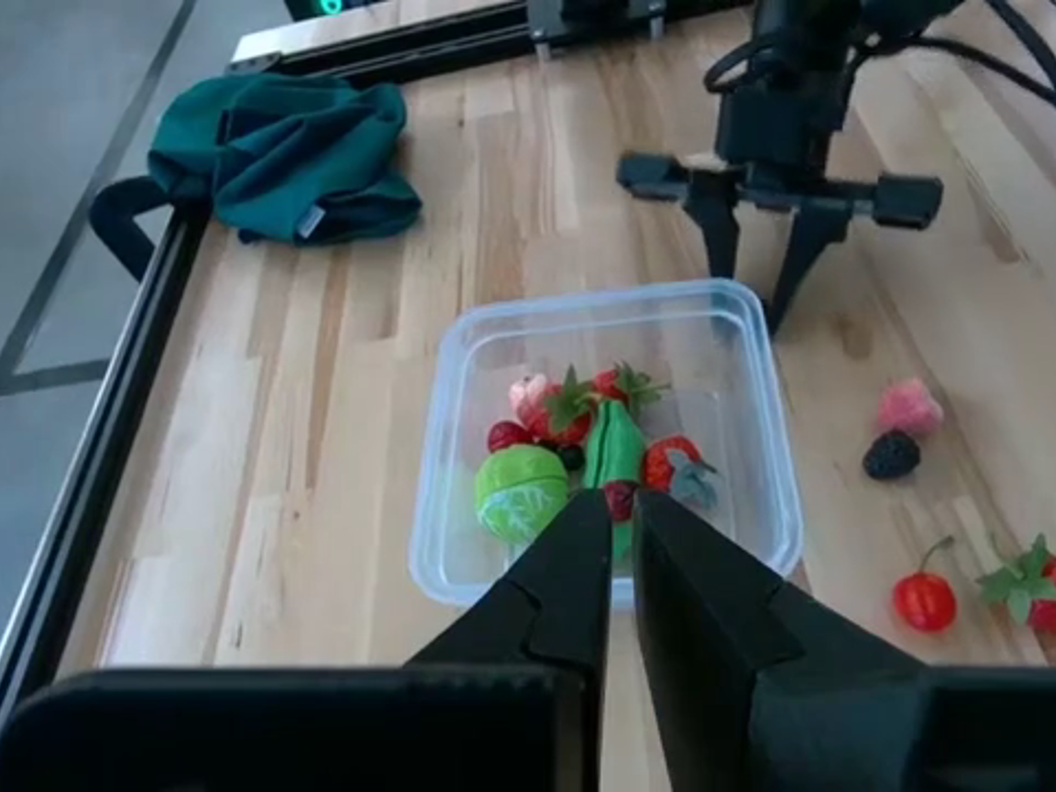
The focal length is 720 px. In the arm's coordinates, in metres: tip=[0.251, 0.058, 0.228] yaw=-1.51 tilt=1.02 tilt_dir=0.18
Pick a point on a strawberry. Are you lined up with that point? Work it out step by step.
Strawberry: at (1048, 592)
Where the gripper would land if it went straight down: (706, 787)
Gap right in the picture ≈ 0.152 m
Gap up in the picture ≈ 0.066 m
Picture right, in the arm's axes = (cos(yaw), sin(yaw)) = (cos(-1.51), sin(-1.51)) = (0.061, -0.998)
Picture up, in the arm's axes = (-sin(yaw), cos(yaw)) = (0.998, 0.061)
Move = gap right × picture right + gap up × picture up = 0.152 × (0.061, -0.998) + 0.066 × (0.998, 0.061) = (0.075, -0.148) m
Goal = tip + move = (0.251, 0.058) + (0.075, -0.148) = (0.326, -0.090) m
Length of the move = √(0.075² + (-0.148)²) = 0.166 m
Lined up (within 0.02 m)? 0.166 ≥ 0.02, so no
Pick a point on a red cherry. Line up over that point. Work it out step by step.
Red cherry: at (922, 599)
Where the gripper would land if it went straight down: (706, 787)
Gap right in the picture ≈ 0.102 m
Gap up in the picture ≈ 0.069 m
Picture right, in the arm's axes = (cos(yaw), sin(yaw)) = (cos(-1.51), sin(-1.51)) = (0.061, -0.998)
Picture up, in the arm's axes = (-sin(yaw), cos(yaw)) = (0.998, 0.061)
Move = gap right × picture right + gap up × picture up = 0.102 × (0.061, -0.998) + 0.069 × (0.998, 0.061) = (0.075, -0.098) m
Goal = tip + move = (0.251, 0.058) + (0.075, -0.098) = (0.326, -0.040) m
Length of the move = √(0.075² + (-0.098)²) = 0.123 m
Lined up already (within 0.02 m)? 0.123 ≥ 0.02, so no
